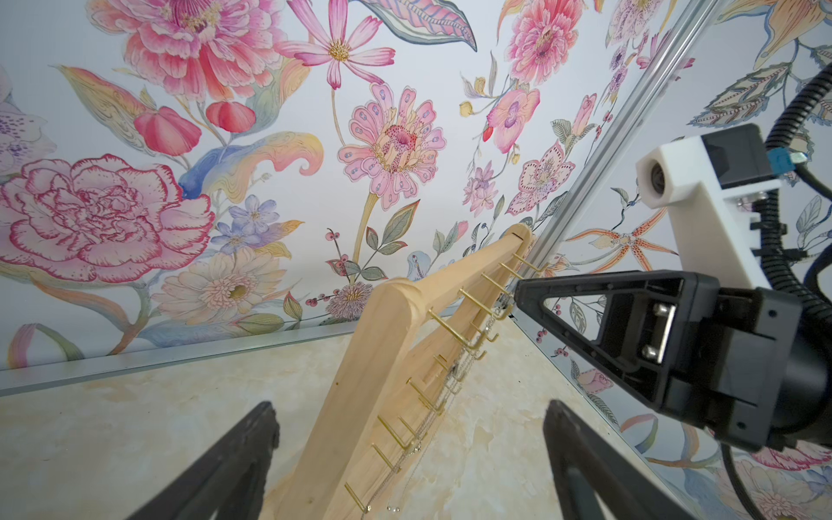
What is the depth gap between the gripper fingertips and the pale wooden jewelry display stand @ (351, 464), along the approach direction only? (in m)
The pale wooden jewelry display stand @ (351, 464) is 0.025 metres ahead.

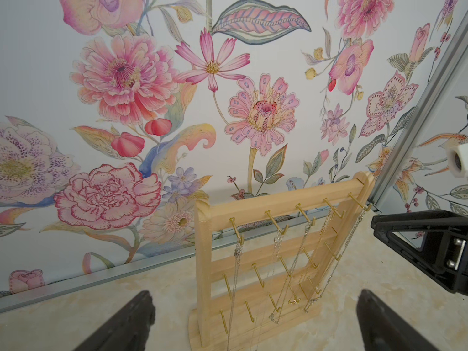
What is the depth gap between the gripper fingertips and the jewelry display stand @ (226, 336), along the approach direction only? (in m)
The jewelry display stand @ (226, 336) is 0.144 metres ahead.

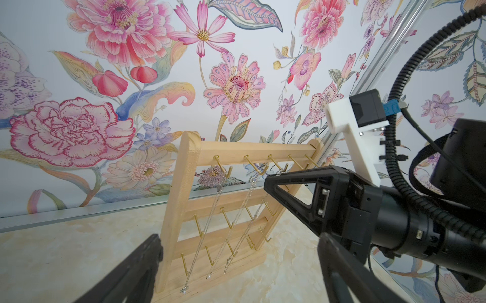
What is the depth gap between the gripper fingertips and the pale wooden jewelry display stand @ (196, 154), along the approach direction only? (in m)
The pale wooden jewelry display stand @ (196, 154) is 0.078 metres ahead.

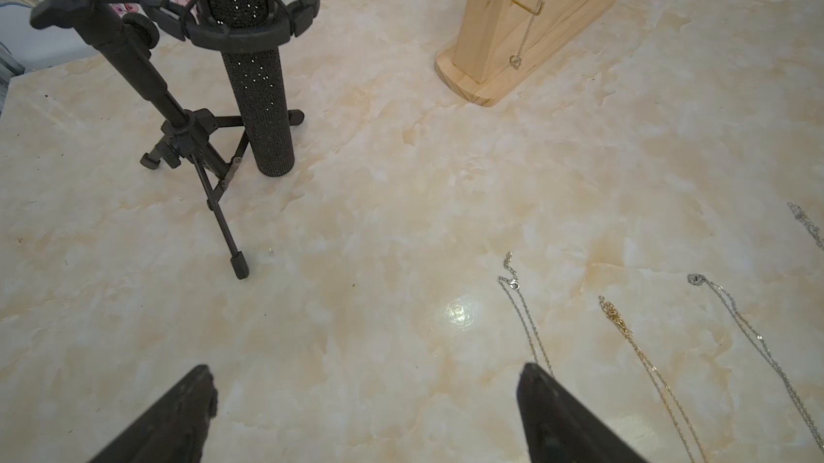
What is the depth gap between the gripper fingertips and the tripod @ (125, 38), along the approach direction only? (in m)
The tripod @ (125, 38) is 0.150 metres ahead.

